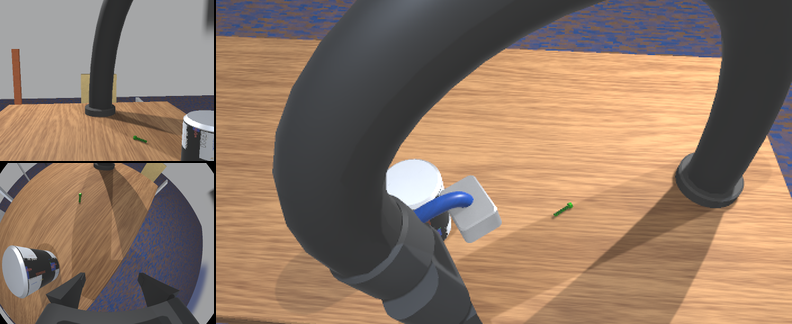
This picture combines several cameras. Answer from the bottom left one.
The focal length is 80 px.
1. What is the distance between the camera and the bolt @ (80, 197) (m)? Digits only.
0.180
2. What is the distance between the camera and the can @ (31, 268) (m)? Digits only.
0.063
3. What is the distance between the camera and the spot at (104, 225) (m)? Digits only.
0.185
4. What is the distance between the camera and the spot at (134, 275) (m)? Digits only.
1.138
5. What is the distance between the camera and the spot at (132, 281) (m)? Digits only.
1.119
